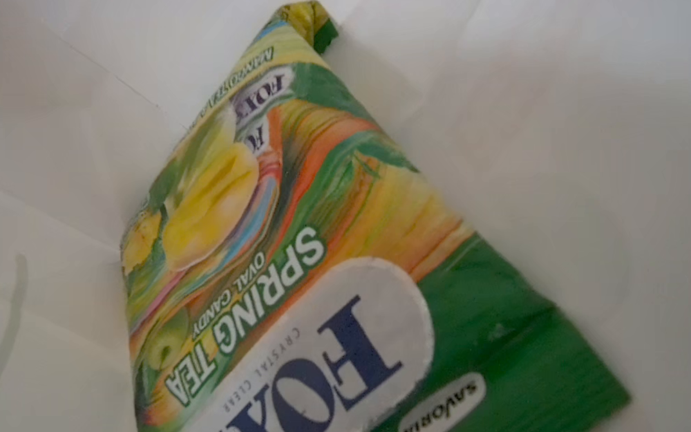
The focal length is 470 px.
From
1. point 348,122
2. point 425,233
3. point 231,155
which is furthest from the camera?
point 231,155

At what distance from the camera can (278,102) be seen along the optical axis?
14.7 cm

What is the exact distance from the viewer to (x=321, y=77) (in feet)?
0.473

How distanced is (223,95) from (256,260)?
6.5 centimetres

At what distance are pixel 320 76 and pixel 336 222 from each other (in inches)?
1.88

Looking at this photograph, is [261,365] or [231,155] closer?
[261,365]

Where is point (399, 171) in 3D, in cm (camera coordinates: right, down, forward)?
(1.3, -1.0, 11.6)

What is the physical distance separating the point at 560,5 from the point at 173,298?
135 mm

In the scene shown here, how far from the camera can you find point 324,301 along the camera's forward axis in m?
0.113

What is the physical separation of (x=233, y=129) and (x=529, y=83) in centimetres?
9.0

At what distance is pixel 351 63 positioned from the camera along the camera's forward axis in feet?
0.550

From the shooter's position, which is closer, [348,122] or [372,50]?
[348,122]

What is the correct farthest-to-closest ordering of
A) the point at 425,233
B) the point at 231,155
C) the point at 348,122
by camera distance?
the point at 231,155
the point at 348,122
the point at 425,233

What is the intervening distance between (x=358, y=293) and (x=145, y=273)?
3.88 inches

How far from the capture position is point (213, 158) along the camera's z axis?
161 millimetres

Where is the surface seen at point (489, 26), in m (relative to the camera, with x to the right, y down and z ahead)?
(0.038, -0.047, 0.133)

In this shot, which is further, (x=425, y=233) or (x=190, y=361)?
(x=190, y=361)

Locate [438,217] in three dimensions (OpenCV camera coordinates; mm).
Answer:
(21, 1, 107)

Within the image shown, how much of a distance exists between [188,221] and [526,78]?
0.112 meters

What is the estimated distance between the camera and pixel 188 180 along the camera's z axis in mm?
168

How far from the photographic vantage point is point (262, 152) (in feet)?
0.470

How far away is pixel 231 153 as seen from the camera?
0.155m

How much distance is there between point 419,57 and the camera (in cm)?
15.2
